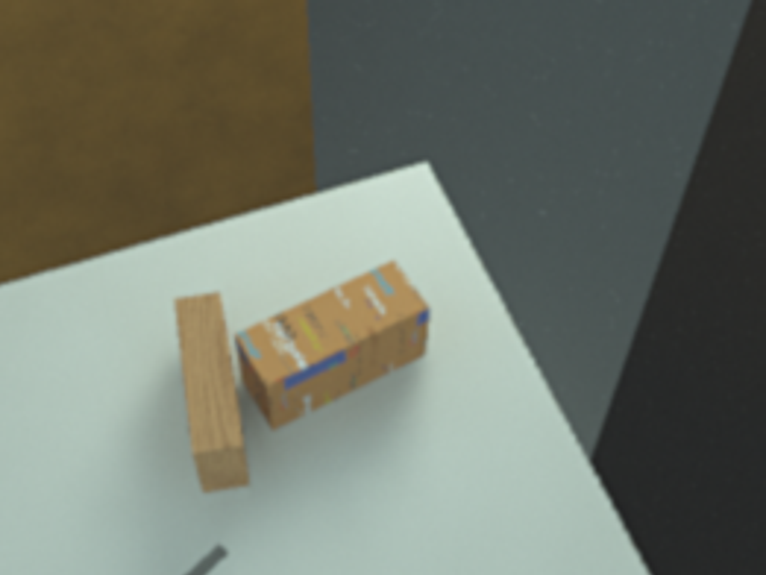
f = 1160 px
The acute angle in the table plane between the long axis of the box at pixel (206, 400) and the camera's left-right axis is 79°.
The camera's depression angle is 54°.
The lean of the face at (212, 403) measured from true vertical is 90°.
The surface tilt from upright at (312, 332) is 90°.
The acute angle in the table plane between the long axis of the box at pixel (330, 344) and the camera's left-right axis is 31°.
